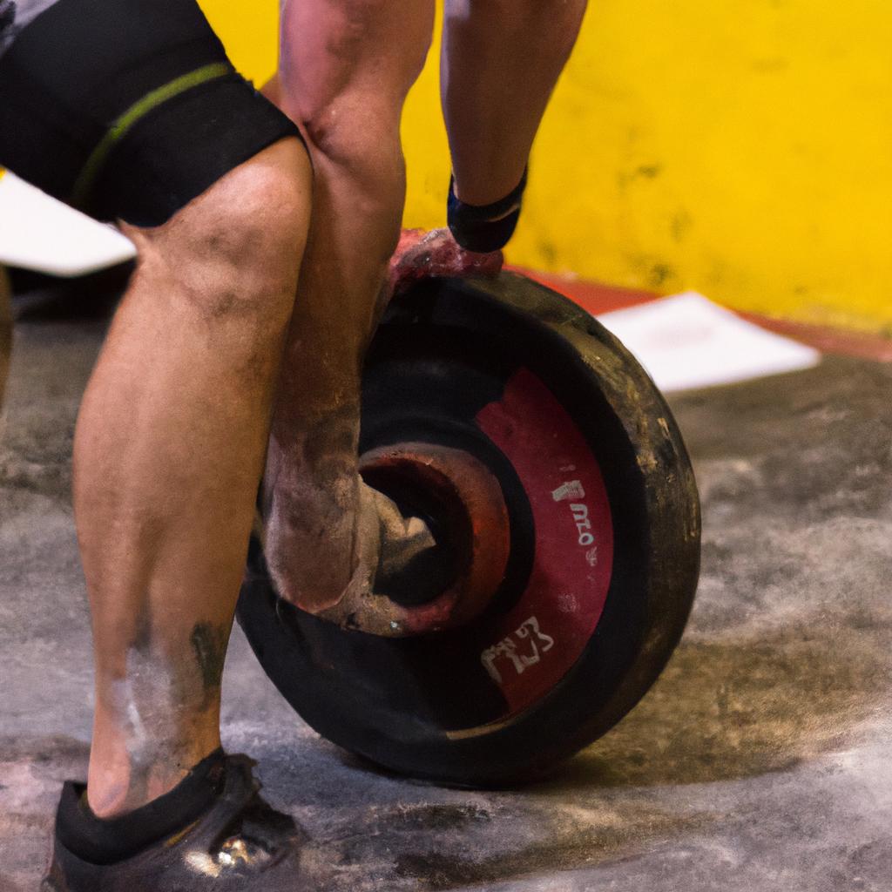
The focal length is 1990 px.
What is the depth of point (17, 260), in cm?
261.6
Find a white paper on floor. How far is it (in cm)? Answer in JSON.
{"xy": [703, 343], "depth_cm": 236.7}
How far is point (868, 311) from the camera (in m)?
2.390
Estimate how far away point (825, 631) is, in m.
1.567
